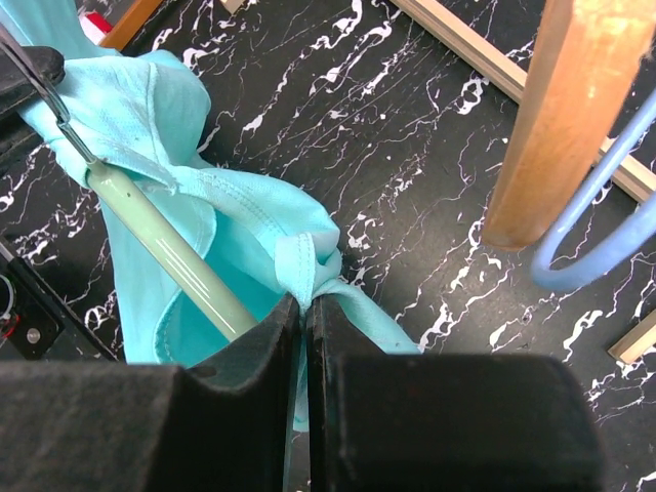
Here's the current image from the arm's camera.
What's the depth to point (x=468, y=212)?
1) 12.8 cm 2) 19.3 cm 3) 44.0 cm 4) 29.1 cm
3
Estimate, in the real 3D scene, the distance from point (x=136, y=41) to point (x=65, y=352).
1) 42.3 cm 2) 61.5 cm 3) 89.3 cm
1
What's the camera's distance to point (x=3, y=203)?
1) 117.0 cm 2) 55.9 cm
2
